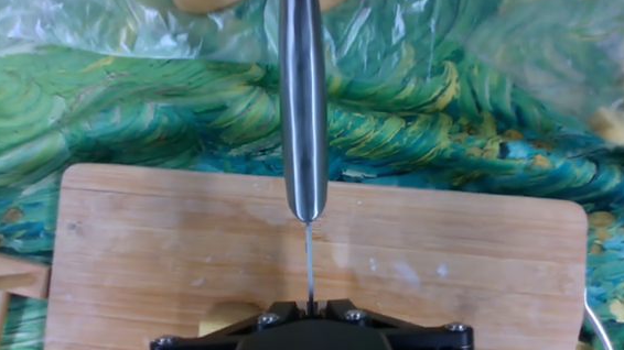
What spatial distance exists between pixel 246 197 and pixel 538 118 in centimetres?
20.0

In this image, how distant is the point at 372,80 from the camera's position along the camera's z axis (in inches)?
12.01

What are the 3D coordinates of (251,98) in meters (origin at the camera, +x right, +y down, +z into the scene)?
(-0.038, -0.051, 0.293)

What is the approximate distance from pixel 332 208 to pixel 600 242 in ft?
0.57

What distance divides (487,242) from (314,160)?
0.18 metres

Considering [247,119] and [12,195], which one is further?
[12,195]

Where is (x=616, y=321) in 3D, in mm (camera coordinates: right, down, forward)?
(192, 93, 281)

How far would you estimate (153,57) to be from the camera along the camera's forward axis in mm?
320

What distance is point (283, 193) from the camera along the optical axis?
294 mm

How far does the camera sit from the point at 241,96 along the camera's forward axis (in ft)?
0.96

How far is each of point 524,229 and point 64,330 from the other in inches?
11.89

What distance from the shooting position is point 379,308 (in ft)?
0.93

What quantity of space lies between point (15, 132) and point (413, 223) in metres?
0.29

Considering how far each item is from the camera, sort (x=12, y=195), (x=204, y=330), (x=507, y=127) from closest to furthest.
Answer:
(x=204, y=330) < (x=507, y=127) < (x=12, y=195)

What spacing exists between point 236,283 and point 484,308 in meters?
0.16

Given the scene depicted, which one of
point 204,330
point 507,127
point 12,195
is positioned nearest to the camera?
point 204,330

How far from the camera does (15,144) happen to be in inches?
12.77

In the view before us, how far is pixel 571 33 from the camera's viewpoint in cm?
29.2

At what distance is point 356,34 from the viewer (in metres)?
0.31

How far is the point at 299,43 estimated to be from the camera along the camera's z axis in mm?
134

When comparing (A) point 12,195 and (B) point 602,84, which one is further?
(A) point 12,195

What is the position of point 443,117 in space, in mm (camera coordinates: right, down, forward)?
(87, -38, 290)
